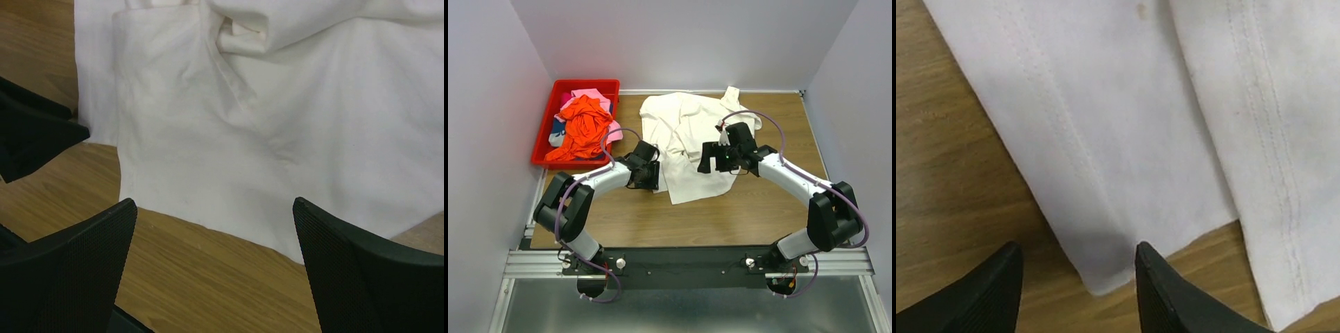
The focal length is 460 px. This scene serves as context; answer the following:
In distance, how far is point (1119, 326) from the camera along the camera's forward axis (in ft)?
0.569

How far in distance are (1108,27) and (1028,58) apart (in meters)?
0.024

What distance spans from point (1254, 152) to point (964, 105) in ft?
0.305

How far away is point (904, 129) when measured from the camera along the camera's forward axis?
127mm

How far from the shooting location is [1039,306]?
0.527ft

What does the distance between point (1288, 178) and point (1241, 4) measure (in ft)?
0.216

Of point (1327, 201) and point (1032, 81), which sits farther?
point (1327, 201)

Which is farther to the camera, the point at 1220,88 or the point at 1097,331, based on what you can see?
the point at 1097,331

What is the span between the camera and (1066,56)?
5.12 inches

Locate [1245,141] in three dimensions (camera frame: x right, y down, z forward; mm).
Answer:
(41, -8, 153)

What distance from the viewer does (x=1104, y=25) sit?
5.11 inches

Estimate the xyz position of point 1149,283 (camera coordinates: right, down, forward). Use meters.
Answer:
(0.008, 0.029, 0.115)

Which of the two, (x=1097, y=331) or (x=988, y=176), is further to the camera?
(x=1097, y=331)

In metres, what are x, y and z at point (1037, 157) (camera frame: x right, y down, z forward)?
(-0.024, -0.003, 0.139)

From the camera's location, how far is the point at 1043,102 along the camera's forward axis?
0.133 metres

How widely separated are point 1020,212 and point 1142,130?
4.6 centimetres

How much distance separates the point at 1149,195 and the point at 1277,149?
0.045m

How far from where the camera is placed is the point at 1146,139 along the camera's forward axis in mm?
146

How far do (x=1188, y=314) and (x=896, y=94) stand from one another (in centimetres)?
9.4

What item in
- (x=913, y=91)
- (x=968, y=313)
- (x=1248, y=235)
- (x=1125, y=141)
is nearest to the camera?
(x=968, y=313)

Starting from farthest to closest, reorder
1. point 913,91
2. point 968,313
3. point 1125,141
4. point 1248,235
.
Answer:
point 1248,235 > point 1125,141 > point 913,91 > point 968,313

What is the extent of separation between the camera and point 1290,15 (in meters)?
0.130

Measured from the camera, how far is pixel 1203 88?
0.141 meters
